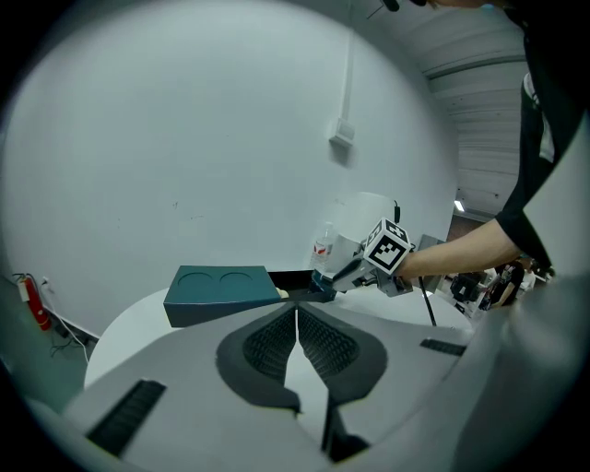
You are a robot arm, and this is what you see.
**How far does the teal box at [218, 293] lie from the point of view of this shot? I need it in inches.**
10.3 inches.

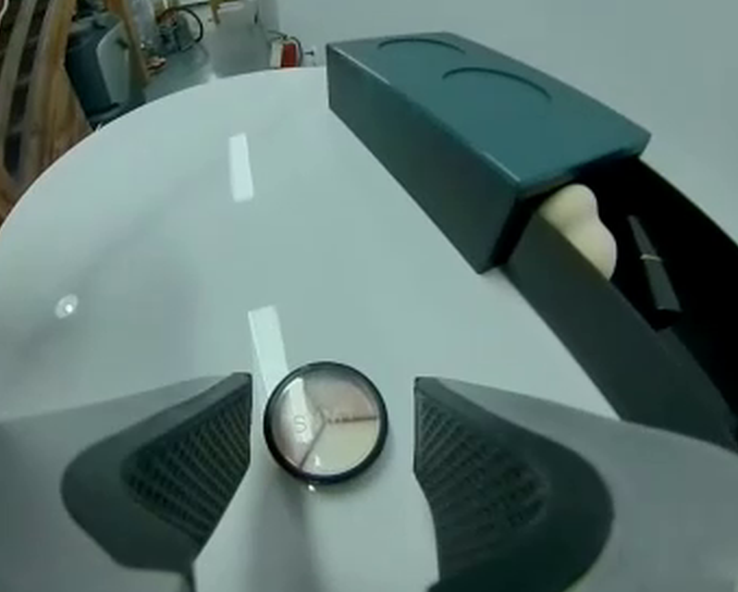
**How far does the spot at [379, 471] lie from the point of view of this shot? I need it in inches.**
5.4 inches.

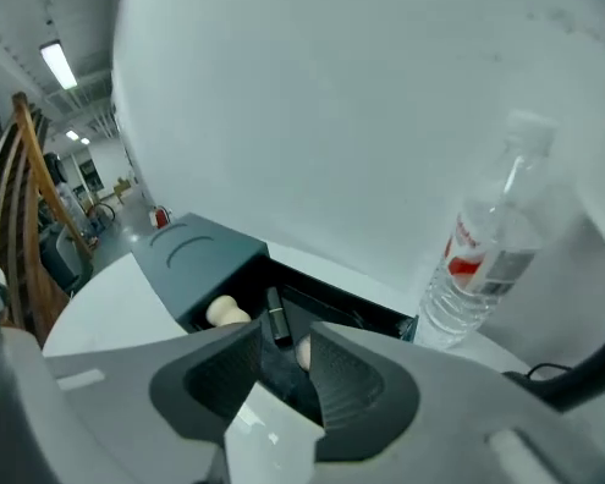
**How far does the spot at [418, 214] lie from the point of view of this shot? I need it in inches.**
6.9 inches.

